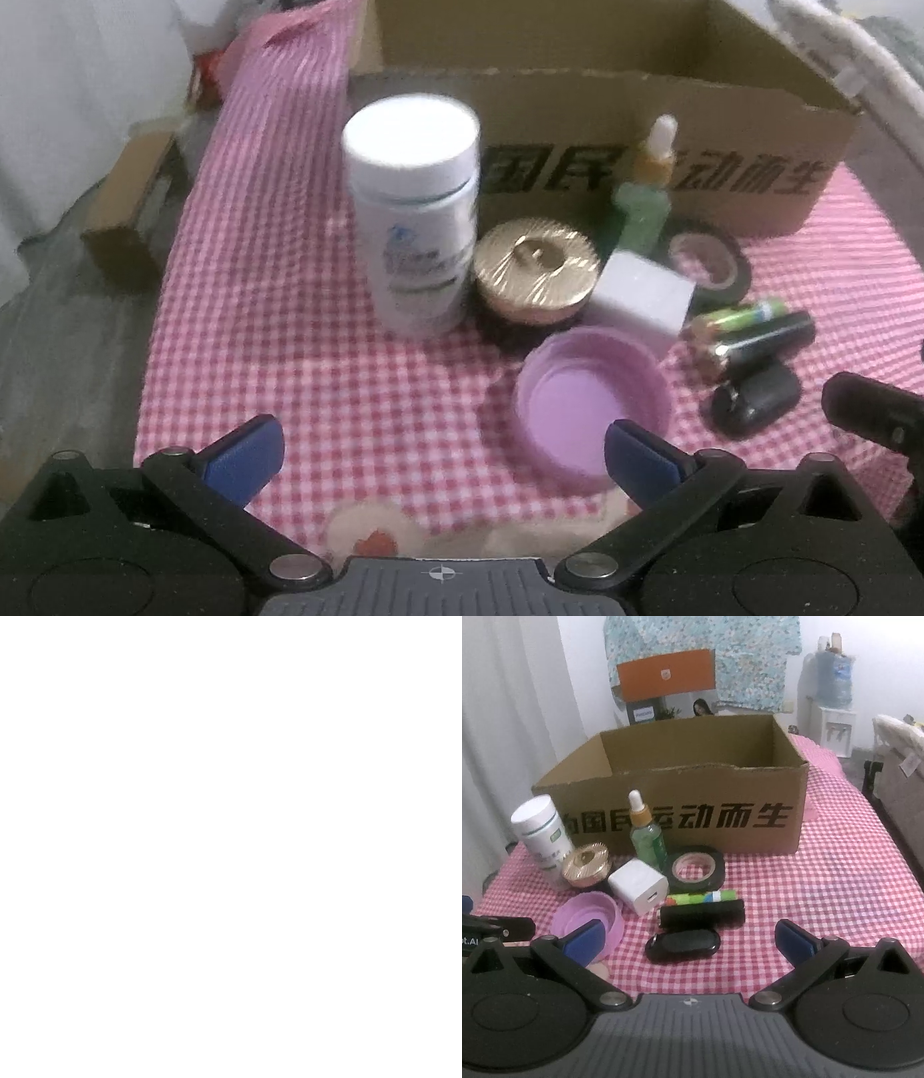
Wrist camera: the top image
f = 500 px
width check, the white bottle near x=413, y=218 vs 20 mm: is it wider
Answer: Yes.
What depth would a depth sensor at the camera report for the gold-lidded jar near x=533, y=279 (mm)?
Answer: 210 mm.
